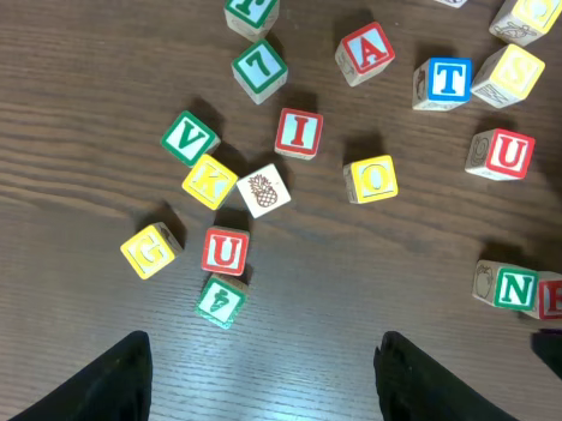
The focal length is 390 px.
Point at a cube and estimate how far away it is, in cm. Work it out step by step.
Location: (366, 50)
Endpoints: (339, 67), (387, 41)
Apparent size = sqrt((387 - 339)^2 + (67 - 41)^2) = 55 px
Physical size: about 3.8 cm
Depth = focal length * physical size / apparent size = 390 * 3.8 / 55 = 26.9 cm
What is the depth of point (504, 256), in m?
0.309
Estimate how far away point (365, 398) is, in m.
0.316
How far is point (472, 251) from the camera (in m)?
0.309
